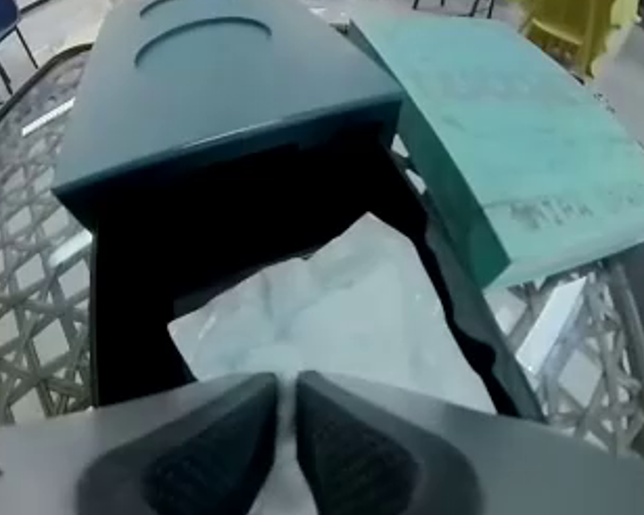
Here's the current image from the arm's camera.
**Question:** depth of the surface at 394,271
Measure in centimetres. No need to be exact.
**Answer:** It's about 12 cm away.

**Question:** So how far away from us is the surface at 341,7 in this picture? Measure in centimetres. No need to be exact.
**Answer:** I'd say 184 cm.

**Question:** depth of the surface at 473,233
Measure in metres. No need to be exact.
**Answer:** The camera is 0.14 m from the surface at 473,233.

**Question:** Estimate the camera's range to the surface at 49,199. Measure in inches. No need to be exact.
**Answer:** 7 in from the camera.

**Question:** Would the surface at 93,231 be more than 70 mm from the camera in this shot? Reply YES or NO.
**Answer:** YES

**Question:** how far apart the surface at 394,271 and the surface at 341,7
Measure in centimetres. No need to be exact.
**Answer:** Estimated: 248 cm.

